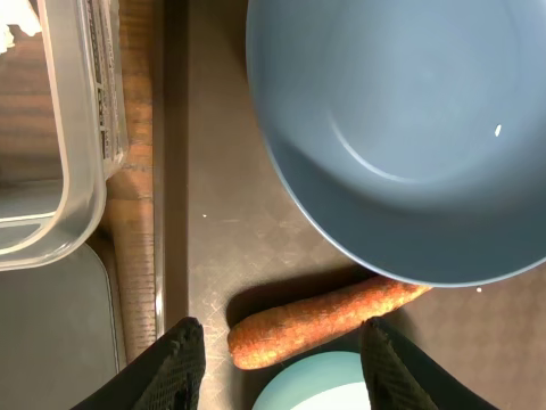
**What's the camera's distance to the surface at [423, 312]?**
Roughly 228 millimetres

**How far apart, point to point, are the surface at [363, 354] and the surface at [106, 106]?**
Roughly 127 millimetres

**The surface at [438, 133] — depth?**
Roughly 204 millimetres

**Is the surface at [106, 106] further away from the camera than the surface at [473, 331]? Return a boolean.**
False

